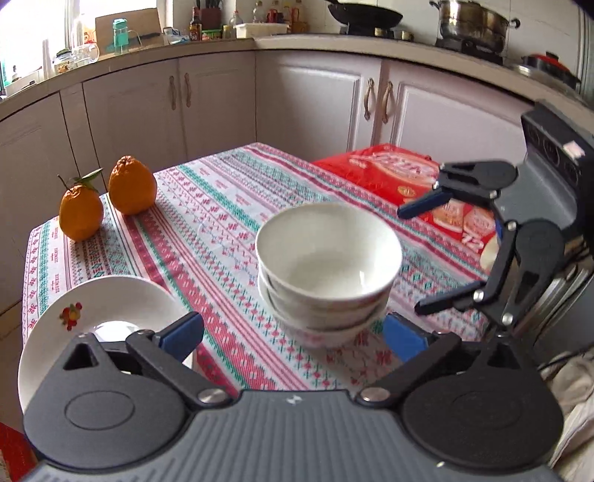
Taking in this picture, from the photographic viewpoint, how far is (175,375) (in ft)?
0.211

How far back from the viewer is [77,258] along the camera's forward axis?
0.310 m

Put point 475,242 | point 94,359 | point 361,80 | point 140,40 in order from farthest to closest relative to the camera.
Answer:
point 140,40, point 361,80, point 475,242, point 94,359

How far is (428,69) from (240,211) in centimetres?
68.7

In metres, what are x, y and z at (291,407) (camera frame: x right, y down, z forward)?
(-0.001, 0.034, 0.052)

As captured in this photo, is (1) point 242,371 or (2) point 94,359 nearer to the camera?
(2) point 94,359

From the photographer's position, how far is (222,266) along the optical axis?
0.318 metres

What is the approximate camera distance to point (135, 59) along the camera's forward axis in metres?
0.671

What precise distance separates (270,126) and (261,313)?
1128mm

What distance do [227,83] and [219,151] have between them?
12.56 inches

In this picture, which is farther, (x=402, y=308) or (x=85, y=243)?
(x=85, y=243)

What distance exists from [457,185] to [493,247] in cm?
6.8

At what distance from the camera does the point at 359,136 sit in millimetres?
888

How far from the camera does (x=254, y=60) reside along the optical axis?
3.384ft

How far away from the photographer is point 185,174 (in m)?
0.501

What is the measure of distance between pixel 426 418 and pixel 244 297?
0.252m

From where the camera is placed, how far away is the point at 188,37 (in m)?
1.075

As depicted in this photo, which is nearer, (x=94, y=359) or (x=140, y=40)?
(x=94, y=359)

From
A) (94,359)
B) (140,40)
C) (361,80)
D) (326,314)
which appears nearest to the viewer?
(94,359)

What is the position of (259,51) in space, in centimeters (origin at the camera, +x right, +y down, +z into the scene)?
(-15.3, -88.1, 99.5)

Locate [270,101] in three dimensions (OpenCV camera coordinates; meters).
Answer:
(-0.107, -0.665, 1.119)

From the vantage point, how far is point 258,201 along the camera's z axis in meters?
0.429

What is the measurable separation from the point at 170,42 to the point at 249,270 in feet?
4.718
